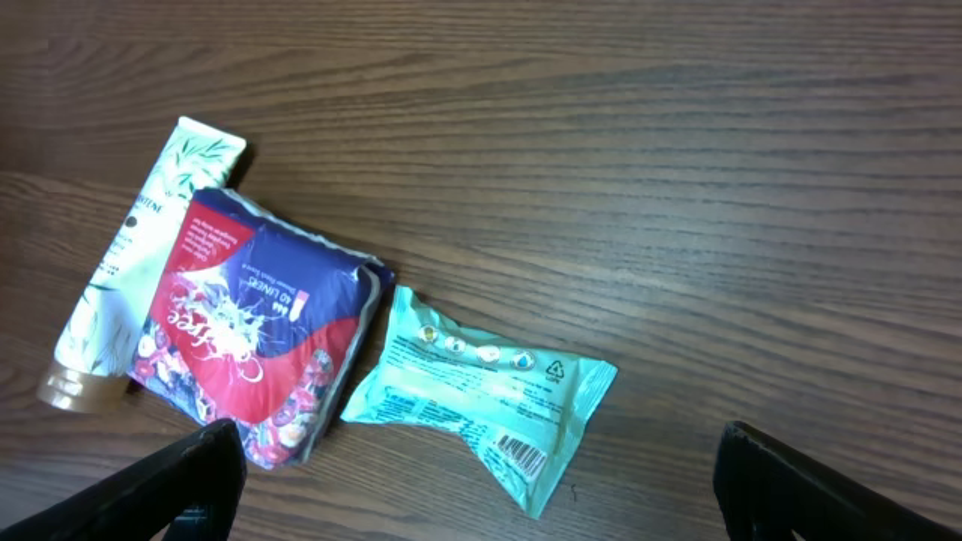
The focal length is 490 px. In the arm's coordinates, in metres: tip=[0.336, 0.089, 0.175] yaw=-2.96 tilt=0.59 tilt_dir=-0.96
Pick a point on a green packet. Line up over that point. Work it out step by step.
Green packet: at (462, 382)
Going straight down, the gripper lands at: (563, 369)
Offset right in the image ~ -0.052 m
Offset up in the image ~ -0.007 m
Image right, in the arm's axes = (cos(yaw), sin(yaw)) = (cos(-2.96), sin(-2.96)) = (-0.984, -0.181)
Image up, in the arm's axes = (-sin(yaw), cos(yaw)) = (0.181, -0.984)
Move = offset right * image right + offset up * image up = -0.052 * (-0.984, -0.181) + (-0.007) * (0.181, -0.984) = (0.050, 0.016) m
New position = tip + move = (0.336, 0.089) + (0.050, 0.016) = (0.386, 0.105) m
Distance to move = sqrt(0.050**2 + 0.016**2) = 0.052 m
Lined up already (within 0.02 m)? 0.052 >= 0.02, so no
